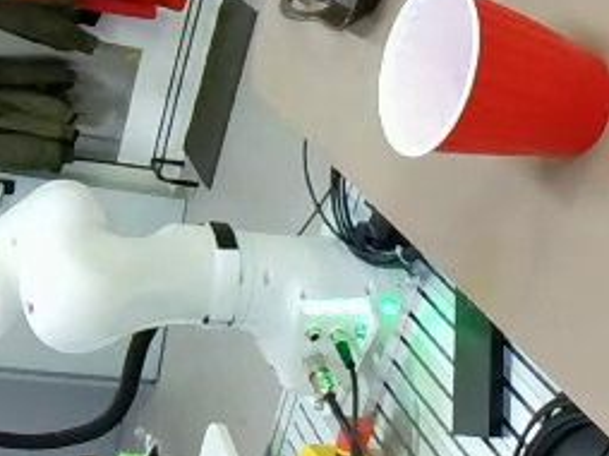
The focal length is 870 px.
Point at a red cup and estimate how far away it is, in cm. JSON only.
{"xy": [480, 80], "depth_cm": 41.9}
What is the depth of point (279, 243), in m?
0.96
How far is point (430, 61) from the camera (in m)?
0.49
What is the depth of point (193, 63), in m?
3.81
